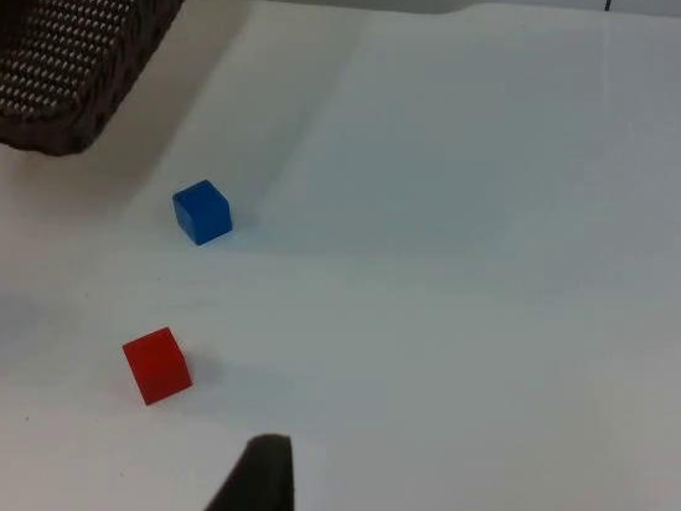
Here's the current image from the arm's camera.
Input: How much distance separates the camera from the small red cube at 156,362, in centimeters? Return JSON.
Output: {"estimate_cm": 43.4}
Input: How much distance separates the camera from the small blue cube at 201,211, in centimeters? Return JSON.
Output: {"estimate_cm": 51.5}
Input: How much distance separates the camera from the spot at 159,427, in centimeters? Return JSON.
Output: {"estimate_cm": 43.6}
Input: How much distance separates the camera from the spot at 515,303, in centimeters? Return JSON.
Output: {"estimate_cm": 49.4}
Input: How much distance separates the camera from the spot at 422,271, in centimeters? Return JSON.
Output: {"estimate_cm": 51.4}
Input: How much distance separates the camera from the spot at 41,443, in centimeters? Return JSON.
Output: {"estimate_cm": 43.0}
